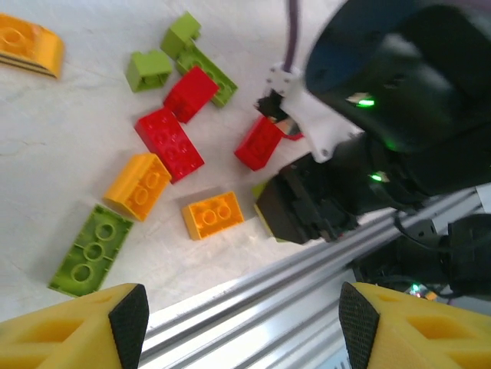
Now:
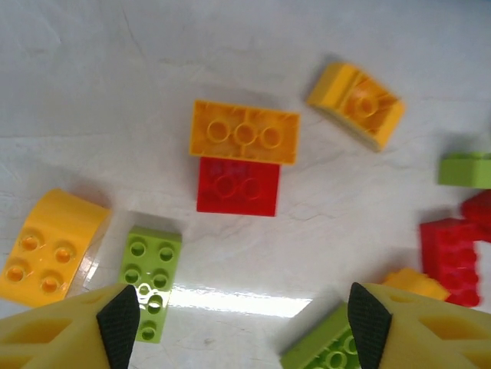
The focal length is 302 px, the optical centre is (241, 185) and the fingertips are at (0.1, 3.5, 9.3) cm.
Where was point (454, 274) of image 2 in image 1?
[174, 149]
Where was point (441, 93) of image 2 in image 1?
[100, 26]
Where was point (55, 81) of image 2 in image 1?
out of view
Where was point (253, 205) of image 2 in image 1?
out of view
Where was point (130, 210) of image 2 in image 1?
out of view
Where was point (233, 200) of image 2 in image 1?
out of view
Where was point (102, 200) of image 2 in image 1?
out of view
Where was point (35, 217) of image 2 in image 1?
out of view
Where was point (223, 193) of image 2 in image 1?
out of view
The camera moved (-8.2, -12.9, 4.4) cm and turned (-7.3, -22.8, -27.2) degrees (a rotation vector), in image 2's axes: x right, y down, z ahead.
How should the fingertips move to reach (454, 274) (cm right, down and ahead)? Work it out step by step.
Same point in image 1: (174, 149)
Lens distortion: small
With the camera's turn undone = (174, 149) rotated by (7.3, 22.8, 27.2) degrees = (326, 111)
Shift in y = 111 - 274 = -163 px
Pixels from centre = 111 - 185 = -74 px
Depth = (focal length * move down - pixels from centre * move ahead) / shift = (302 * (-12.9) - (-74) * 4.4) / (-163) = (-3895.8 - (-325.6)) / (-163) = -3570.2 / (-163) = 21.9 cm
Right of the camera ~ 15.7 cm
Down from the camera ~ 6.5 cm
From the fingertips = (right, down, depth) - fingertips = (15.7, 6.5, 21.9) - (0.1, 3.5, 9.3) = (15.6, 3.0, 12.6) cm
Between the fingers? no
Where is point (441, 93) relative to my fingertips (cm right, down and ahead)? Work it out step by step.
Same point in image 1: (100, 26)
Lens distortion: small
With the camera's turn undone = (100, 26) rotated by (7.3, 22.8, 27.2) degrees = (317, -38)
Shift in y = -38 - 93 = -131 px
Pixels from centre = -38 - 185 = -223 px
Depth = (focal length * move down - pixels from centre * move ahead) / shift = (302 * (-12.9) - (-223) * 4.4) / (-131) = (-3895.8 - (-981.2)) / (-131) = -2914.6 / (-131) = 22.2 cm
Right of the camera ~ 14.9 cm
Down from the camera ~ -6.9 cm
From the fingertips = (right, down, depth) - fingertips = (14.9, -6.9, 22.2) - (0.1, 3.5, 9.3) = (14.8, -10.4, 12.9) cm
Between the fingers? no
